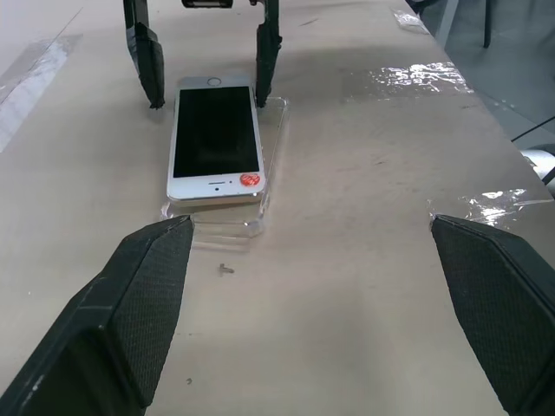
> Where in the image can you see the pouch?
No pouch in view, so I can't say.
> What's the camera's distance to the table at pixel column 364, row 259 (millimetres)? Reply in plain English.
Roughly 162 mm.
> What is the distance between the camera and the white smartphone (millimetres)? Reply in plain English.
About 209 mm.
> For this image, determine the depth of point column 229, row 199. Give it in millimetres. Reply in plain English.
It's 185 mm away.
